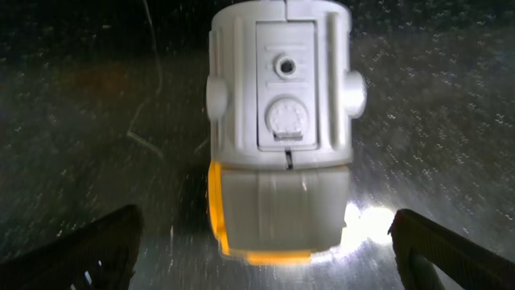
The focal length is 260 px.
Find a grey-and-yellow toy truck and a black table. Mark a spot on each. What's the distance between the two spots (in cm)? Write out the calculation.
Grey-and-yellow toy truck: at (279, 129), depth ≈ 7.3 cm
Black table: at (451, 121), depth ≈ 14.4 cm
Offset in the image plane ≈ 10.3 cm
Depth offset = 14.4 − 7.3 = 7.1 cm
Distance = √(offset in the image plane² + depth offset²) = √(10.3² + 7.1²) = 12.5 cm
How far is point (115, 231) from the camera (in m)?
0.082
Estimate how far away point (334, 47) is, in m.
0.073
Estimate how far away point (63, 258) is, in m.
0.065
